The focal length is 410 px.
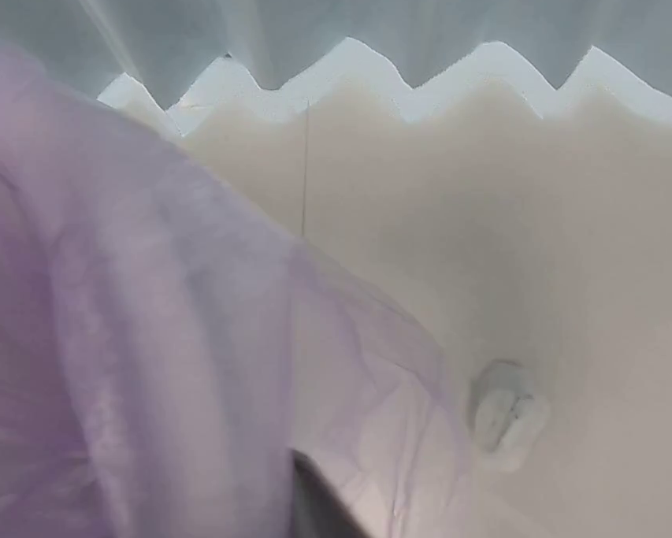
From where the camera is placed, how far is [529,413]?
0.399 meters

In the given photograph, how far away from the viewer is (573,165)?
51.4 centimetres

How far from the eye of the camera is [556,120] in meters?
0.534

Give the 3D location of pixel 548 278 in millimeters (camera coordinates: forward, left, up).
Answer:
(477, -256, -12)

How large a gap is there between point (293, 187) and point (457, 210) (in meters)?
0.210

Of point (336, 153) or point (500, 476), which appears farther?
point (336, 153)

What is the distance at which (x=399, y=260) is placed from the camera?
0.495m

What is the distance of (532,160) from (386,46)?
248mm

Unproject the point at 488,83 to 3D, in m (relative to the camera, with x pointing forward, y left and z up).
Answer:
(0.556, -0.227, 0.261)

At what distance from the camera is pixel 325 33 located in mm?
515

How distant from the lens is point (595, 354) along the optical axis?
0.450 metres

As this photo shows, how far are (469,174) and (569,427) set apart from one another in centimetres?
32.3

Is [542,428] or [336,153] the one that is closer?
[542,428]

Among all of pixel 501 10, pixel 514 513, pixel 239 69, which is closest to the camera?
pixel 514 513

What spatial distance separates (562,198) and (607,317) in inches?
6.10

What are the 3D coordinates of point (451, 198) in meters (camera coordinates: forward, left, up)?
(0.512, -0.146, 0.086)

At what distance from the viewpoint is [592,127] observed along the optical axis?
528 millimetres

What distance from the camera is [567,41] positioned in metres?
0.467

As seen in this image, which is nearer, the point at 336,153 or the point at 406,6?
the point at 406,6

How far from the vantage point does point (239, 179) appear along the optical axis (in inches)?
21.39

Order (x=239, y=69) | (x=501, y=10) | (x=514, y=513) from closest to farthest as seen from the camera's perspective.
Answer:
(x=514, y=513) < (x=501, y=10) < (x=239, y=69)

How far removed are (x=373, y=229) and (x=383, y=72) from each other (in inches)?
9.82

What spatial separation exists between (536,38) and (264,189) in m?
0.431
